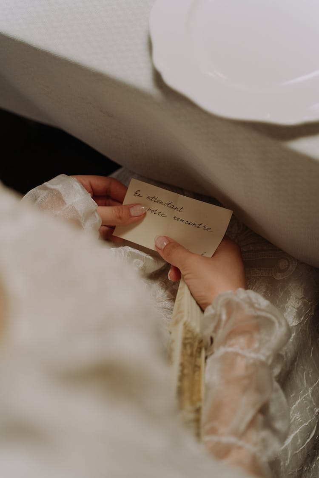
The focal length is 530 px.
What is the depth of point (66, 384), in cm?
26.9
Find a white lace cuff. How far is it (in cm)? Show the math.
Location: (66, 202)
Edge pixels: (36, 187), (101, 221)
Size in the image = sqrt((101 - 36)^2 + (221 - 187)^2) = 73 px
Real size ≈ 6.2 cm
Distance from the camera = focal length * real size / size in the image = 530 * 6.2 / 73 = 45.0 cm
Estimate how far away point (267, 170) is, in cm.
37.3
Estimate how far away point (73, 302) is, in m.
0.279
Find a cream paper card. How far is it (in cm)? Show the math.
Location: (174, 219)
Edge pixels: (123, 203), (225, 230)
Size in the image = sqrt((225 - 123)^2 + (230 - 203)^2) = 106 px
Real size ≈ 9.2 cm
Distance from the camera = focal length * real size / size in the image = 530 * 9.2 / 106 = 46.0 cm
